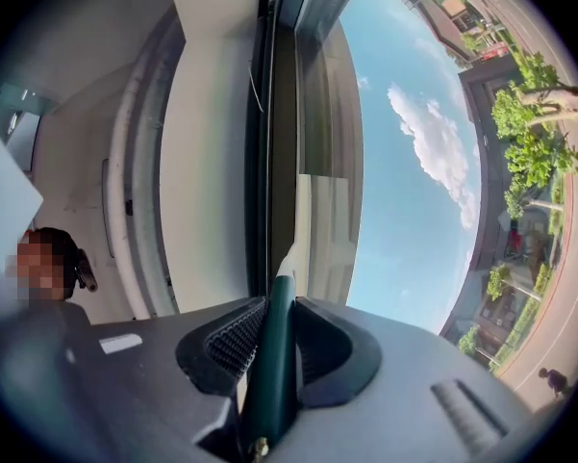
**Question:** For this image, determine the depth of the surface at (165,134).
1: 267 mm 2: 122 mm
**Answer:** 1

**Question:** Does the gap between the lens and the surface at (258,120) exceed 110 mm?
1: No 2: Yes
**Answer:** 2

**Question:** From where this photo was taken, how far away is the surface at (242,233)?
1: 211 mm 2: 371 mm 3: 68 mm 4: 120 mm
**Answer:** 2

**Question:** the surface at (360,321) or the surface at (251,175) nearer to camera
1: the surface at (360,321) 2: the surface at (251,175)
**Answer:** 1

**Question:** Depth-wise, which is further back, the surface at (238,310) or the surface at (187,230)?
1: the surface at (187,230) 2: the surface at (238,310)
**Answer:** 1

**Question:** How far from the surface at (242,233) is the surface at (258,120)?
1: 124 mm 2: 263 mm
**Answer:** 2

